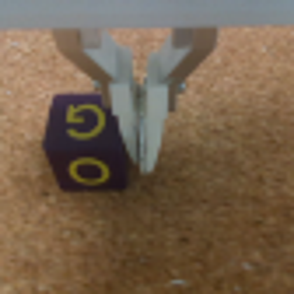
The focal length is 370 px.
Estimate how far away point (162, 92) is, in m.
0.141
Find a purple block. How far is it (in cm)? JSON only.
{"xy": [85, 148], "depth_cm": 15.6}
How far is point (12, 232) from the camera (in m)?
0.174
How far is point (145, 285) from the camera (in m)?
0.159
